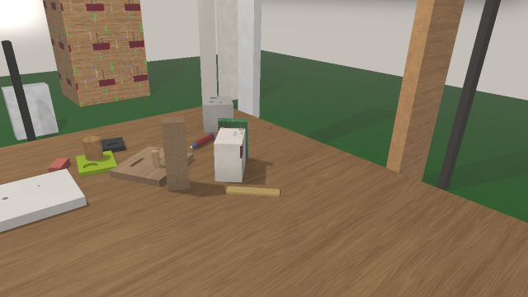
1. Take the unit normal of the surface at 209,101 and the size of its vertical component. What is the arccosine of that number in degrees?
2
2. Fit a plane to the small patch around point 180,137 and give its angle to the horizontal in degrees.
90
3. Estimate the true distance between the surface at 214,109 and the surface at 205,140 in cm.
11
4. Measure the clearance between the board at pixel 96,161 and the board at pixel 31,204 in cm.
2
